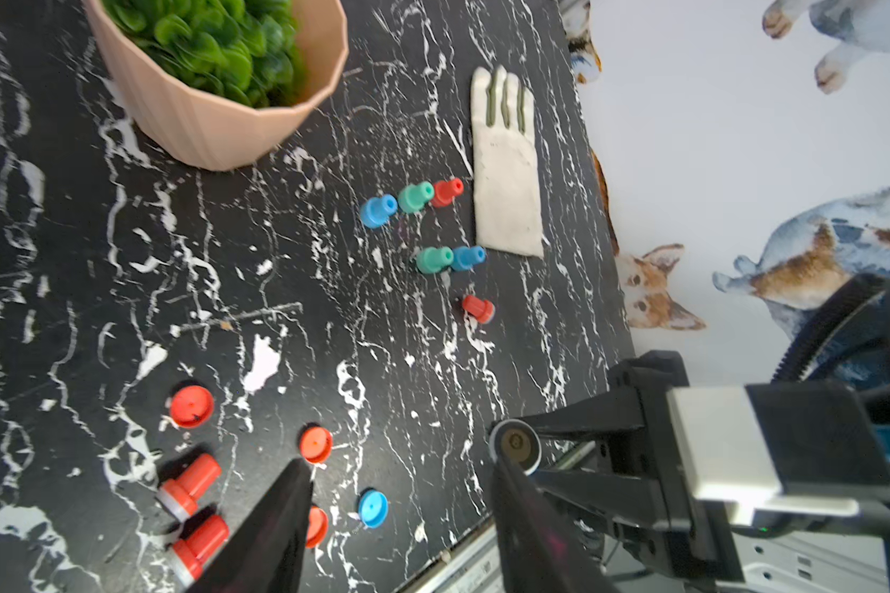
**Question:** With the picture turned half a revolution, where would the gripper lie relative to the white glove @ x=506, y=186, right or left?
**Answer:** Right.

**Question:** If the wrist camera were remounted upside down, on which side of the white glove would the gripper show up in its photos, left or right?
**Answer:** Right.

